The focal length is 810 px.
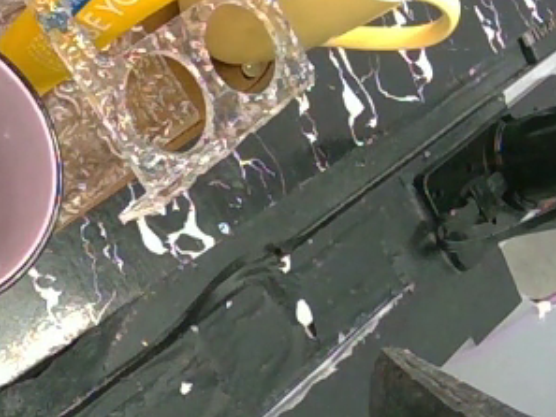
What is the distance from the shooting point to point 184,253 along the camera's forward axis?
413 mm

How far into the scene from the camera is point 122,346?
0.38 m

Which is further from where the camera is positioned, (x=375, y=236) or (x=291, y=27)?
(x=375, y=236)

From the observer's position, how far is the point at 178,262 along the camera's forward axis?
0.41 m

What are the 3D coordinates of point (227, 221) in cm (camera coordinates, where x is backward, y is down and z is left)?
(-43.6, 0.7, 2.8)

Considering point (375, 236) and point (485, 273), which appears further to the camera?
point (485, 273)

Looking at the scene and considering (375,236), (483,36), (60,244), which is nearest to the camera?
(60,244)

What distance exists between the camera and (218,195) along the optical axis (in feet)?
1.43

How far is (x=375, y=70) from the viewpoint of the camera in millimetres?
541

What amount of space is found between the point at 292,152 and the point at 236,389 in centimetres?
14.3

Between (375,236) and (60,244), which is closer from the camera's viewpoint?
(60,244)

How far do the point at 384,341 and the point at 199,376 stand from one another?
0.14 meters

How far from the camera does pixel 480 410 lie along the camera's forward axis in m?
0.11

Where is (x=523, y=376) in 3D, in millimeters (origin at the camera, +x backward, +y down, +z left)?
(-581, 116, -164)

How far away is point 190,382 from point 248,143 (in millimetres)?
138

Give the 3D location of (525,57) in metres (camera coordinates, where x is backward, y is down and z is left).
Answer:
(-0.665, -0.114, -0.184)

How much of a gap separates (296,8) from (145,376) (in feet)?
0.60

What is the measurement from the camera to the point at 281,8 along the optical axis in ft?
1.09

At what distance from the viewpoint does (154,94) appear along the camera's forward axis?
28.9 cm

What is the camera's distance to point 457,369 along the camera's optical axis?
1.756 ft

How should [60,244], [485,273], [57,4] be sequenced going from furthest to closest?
[485,273]
[60,244]
[57,4]

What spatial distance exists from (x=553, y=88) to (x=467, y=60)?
10.5 centimetres

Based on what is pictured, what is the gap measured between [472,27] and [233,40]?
33.7 cm
